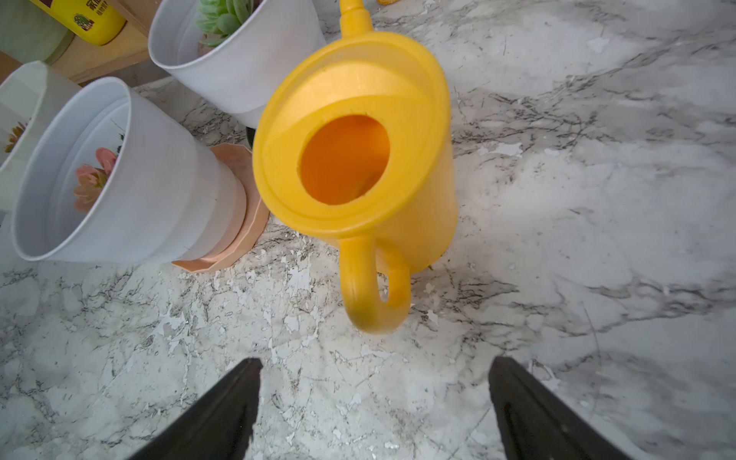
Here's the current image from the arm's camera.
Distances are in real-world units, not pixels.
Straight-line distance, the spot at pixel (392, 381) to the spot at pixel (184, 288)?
It's about 23.5 centimetres.

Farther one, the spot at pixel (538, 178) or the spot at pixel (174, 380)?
I'd go with the spot at pixel (174, 380).

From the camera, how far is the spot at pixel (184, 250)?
The depth is 21.8 centimetres.

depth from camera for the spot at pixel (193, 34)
About 22.6 centimetres.

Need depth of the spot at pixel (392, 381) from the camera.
18.7 centimetres, roughly.

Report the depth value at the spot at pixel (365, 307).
That's 10.5 centimetres.

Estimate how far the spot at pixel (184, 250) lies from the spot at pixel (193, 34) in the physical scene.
My estimate is 17.7 centimetres.

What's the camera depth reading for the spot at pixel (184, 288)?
I'd estimate 27.5 centimetres.

